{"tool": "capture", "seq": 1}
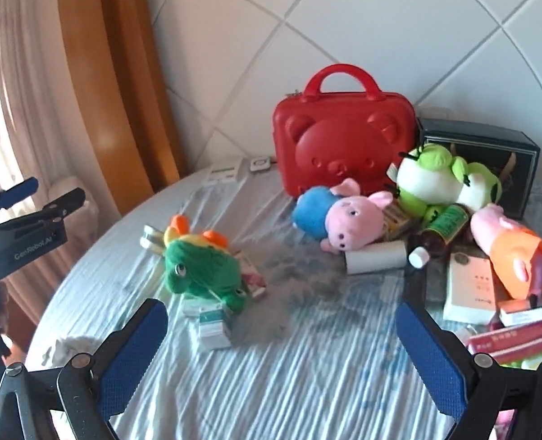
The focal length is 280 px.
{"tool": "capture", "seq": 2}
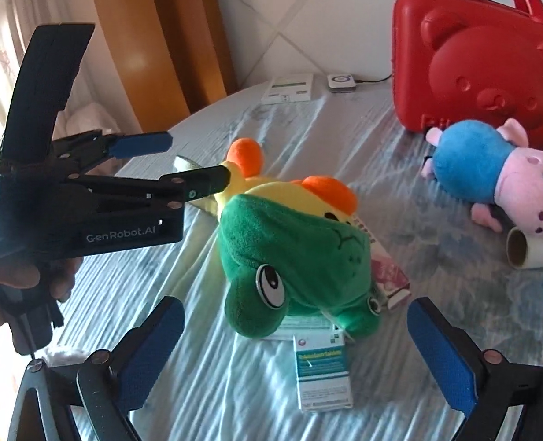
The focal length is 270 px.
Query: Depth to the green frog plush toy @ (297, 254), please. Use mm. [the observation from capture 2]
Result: 147 mm.
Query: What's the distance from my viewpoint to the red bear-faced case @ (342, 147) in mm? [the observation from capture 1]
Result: 505 mm.
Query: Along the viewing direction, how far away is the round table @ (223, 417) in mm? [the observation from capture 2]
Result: 177 mm.
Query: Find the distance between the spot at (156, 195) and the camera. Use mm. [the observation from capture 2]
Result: 129 mm.
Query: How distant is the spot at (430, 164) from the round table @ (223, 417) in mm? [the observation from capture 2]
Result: 351 mm.
